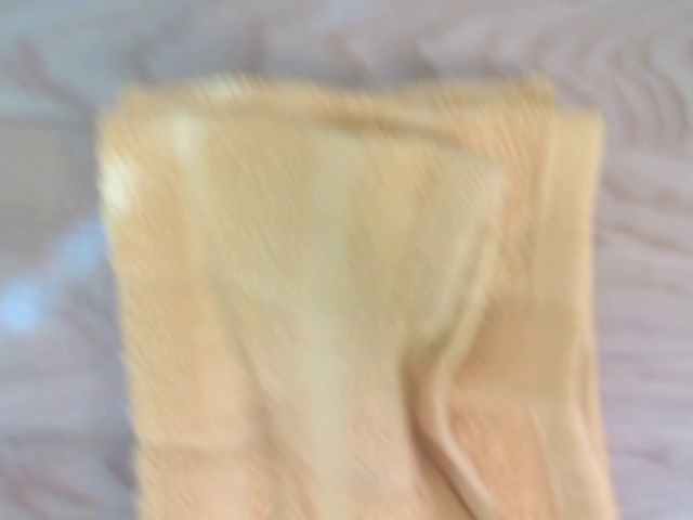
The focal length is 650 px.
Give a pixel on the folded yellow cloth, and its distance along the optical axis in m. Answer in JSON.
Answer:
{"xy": [356, 314], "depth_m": 0.217}

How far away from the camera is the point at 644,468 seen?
0.236 metres

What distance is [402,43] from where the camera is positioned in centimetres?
23.2

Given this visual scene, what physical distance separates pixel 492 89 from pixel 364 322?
0.094 meters

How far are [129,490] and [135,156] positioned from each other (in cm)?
11.4

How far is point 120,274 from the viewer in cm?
21.3

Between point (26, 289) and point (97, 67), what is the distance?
0.264 feet

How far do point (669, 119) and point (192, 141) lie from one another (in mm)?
170

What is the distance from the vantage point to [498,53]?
23.4 centimetres

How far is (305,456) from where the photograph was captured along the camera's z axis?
0.710 feet

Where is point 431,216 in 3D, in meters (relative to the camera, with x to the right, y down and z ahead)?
(0.026, -0.016, 0.220)

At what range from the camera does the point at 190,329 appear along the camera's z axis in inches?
8.45

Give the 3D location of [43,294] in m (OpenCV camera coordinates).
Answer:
(-0.107, 0.010, 0.225)

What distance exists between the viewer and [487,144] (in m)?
0.227

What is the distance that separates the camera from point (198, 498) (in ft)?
0.703
